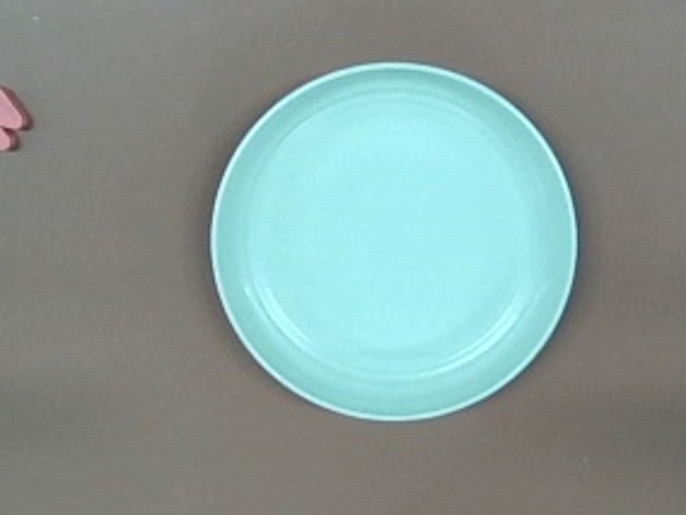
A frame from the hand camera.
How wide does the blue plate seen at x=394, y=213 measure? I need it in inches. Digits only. 7.8
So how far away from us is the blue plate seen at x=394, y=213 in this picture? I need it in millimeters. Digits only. 523
